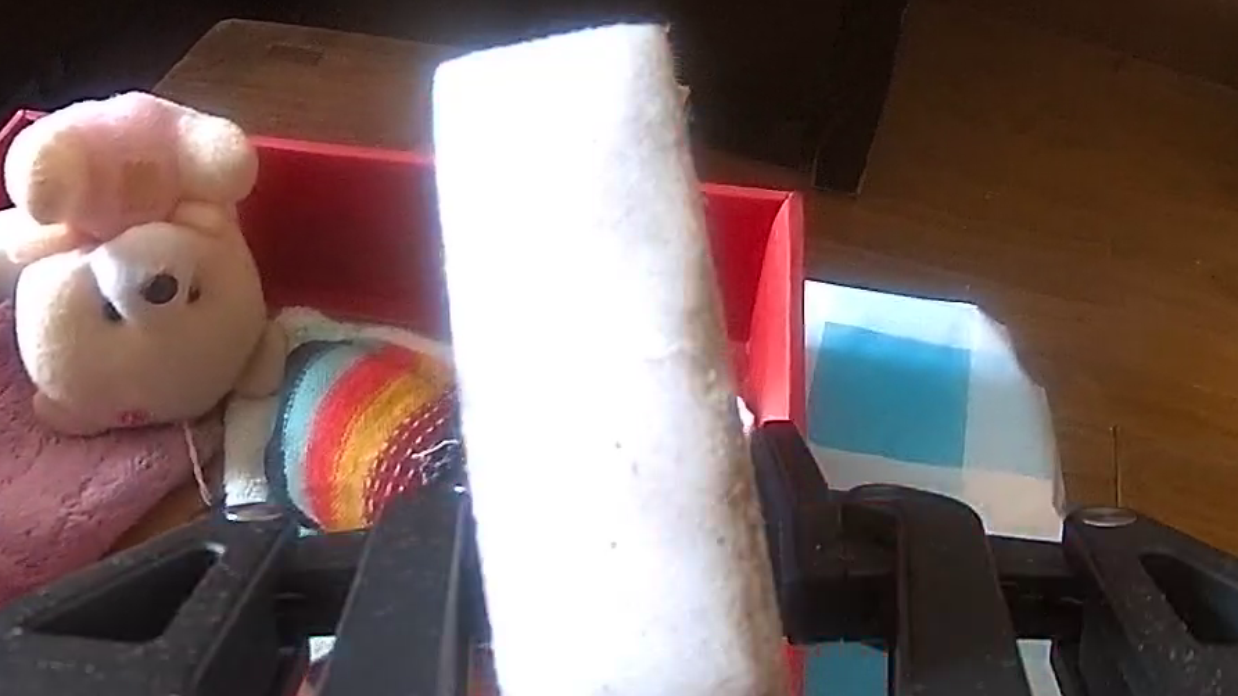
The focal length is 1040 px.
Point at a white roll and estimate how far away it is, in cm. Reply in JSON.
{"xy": [594, 347], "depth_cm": 6.8}
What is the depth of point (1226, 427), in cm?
69.2
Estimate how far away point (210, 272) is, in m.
0.285
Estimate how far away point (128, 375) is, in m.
0.272
